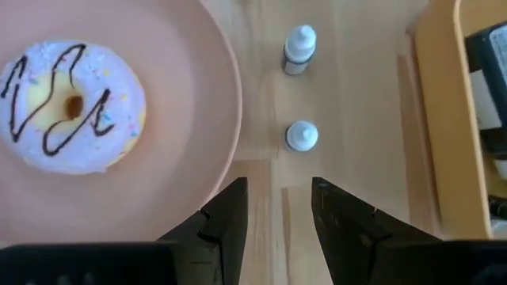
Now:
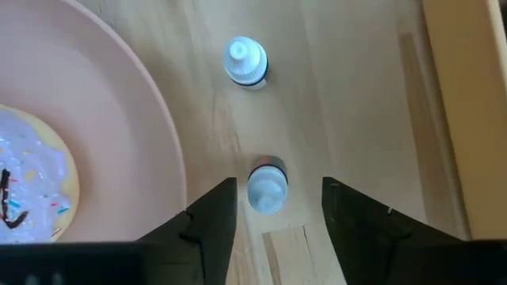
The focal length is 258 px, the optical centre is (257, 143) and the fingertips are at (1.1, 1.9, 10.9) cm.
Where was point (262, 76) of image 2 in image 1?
[309, 60]
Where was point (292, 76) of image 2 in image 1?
[322, 70]
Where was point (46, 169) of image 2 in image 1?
[133, 98]
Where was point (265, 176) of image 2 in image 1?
[296, 132]
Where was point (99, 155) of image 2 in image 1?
[165, 101]
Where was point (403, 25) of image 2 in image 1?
[400, 47]
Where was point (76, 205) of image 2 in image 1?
[139, 135]
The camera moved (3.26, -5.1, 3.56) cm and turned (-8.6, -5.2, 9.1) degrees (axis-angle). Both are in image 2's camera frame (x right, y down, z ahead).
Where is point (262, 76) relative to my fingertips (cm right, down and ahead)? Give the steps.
In image 1: (309, 60)
Lens distortion: small
Corrected for the turn = (309, 60) rotated by (8.6, 5.2, -9.1) degrees = (320, 2)
Shift in y = 2 - 76 = -74 px
Pixels from centre = 2 - 143 = -141 px
Depth = (focal length * move down - pixels from centre * move ahead) / shift = (258 * (-5.1) - (-141) * 3.56) / (-74) = (-1315.8 - (-501.96)) / (-74) = -813.84 / (-74) = 11.0 cm
Right of the camera = (x - centre x) * depth / focal length = (262 - 257) * 11.0 / 258 = 0.2 cm
Down from the camera = (y - centre y) * depth / focal length = (76 - 143) * 11.0 / 258 = -2.9 cm
From the fingertips = (right, down, depth) - fingertips = (0.2, -2.9, 11.0) - (1.1, 1.9, 10.9) = (-0.9, -4.8, 0.1) cm
Between the fingers? no
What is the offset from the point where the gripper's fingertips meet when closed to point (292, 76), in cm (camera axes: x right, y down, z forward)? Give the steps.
In image 1: (322, 70)
Lens distortion: small
Corrected for the turn = (322, 70) rotated by (8.6, 5.2, -9.1) degrees = (335, 11)
Shift in y = 11 - 76 = -65 px
Pixels from centre = 11 - 143 = -132 px
Depth = (focal length * move down - pixels from centre * move ahead) / shift = (258 * (-5.1) - (-132) * 3.56) / (-65) = (-1315.8 - (-469.92)) / (-65) = -845.88 / (-65) = 13.0 cm
Right of the camera = (x - centre x) * depth / focal length = (292 - 257) * 13.0 / 258 = 1.8 cm
Down from the camera = (y - centre y) * depth / focal length = (76 - 143) * 13.0 / 258 = -3.4 cm
From the fingertips = (right, down, depth) - fingertips = (1.8, -3.4, 13.0) - (1.1, 1.9, 10.9) = (0.7, -5.3, 2.1) cm
Between the fingers? no
